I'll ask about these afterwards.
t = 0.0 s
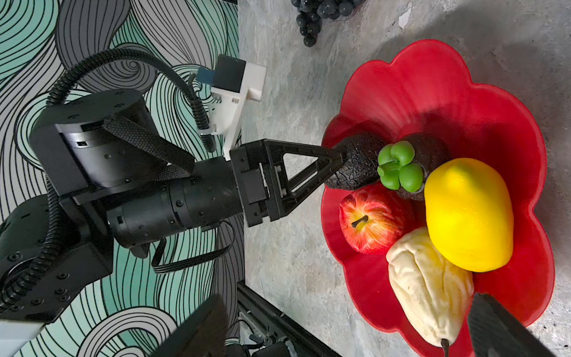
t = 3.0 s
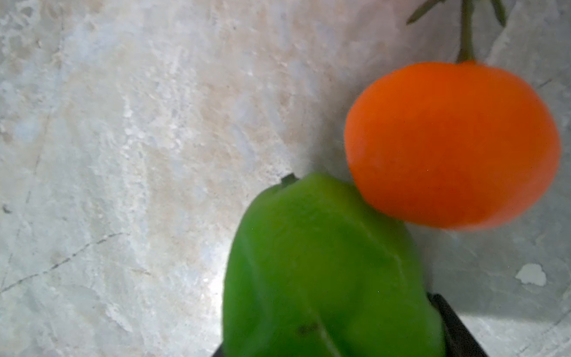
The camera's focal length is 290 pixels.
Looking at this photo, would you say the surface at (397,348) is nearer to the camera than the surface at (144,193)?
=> yes
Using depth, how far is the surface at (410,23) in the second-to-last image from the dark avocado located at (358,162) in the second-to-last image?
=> The surface at (410,23) in the second-to-last image and the dark avocado located at (358,162) in the second-to-last image are 15.2 cm apart.
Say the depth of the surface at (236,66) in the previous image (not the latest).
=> The surface at (236,66) in the previous image (not the latest) is at a depth of 28.0 cm.
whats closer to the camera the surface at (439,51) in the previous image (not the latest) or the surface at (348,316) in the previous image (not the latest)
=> The nearer to the camera, of the surface at (439,51) in the previous image (not the latest) and the surface at (348,316) in the previous image (not the latest), is the surface at (439,51) in the previous image (not the latest).
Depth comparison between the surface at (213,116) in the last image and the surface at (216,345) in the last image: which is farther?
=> Comparing how far the surface at (213,116) in the last image and the surface at (216,345) in the last image are from the camera, the farther is the surface at (216,345) in the last image.
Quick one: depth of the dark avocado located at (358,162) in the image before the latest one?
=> The camera's distance to the dark avocado located at (358,162) in the image before the latest one comes out to 29.4 cm.
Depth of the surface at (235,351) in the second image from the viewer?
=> From where the picture was taken, the surface at (235,351) in the second image is about 7.1 cm away.
